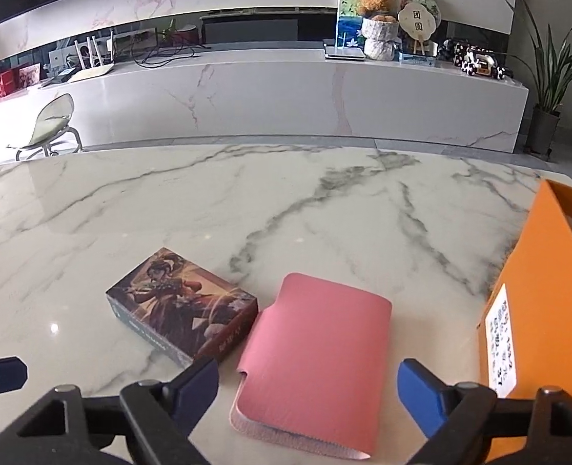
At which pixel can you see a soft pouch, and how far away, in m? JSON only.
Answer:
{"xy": [317, 364], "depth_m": 0.189}

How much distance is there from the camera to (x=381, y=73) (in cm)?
128.0

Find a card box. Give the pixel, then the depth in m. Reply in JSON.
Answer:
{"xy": [183, 305], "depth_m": 0.220}

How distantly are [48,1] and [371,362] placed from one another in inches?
73.35

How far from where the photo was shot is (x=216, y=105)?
1.404 meters

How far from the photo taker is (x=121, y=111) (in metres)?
1.421

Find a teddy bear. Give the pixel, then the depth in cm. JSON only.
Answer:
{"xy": [375, 0], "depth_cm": 123.3}

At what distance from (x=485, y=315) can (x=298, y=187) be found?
0.698 feet

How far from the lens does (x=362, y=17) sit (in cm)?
130.6

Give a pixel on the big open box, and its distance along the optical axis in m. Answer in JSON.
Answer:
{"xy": [557, 318], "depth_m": 0.122}

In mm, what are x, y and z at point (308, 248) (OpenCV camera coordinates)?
(17, 12, 297)

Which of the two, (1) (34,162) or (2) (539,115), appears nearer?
(1) (34,162)

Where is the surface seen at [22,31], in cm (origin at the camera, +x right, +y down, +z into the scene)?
(-132.8, -104.9, 138.8)

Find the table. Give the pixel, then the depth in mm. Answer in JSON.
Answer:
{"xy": [163, 205], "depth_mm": 352}

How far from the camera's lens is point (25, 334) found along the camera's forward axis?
22.9 centimetres

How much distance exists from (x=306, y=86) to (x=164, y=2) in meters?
0.748

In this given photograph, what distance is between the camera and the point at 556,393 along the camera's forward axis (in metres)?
0.073

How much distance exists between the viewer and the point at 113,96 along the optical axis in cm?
138.0

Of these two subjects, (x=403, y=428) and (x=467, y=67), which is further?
(x=467, y=67)

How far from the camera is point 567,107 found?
1492 millimetres

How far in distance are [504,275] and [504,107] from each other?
4.638ft

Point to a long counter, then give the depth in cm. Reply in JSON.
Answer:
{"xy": [317, 87], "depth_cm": 134.0}

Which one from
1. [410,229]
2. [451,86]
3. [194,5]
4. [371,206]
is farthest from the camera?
[194,5]
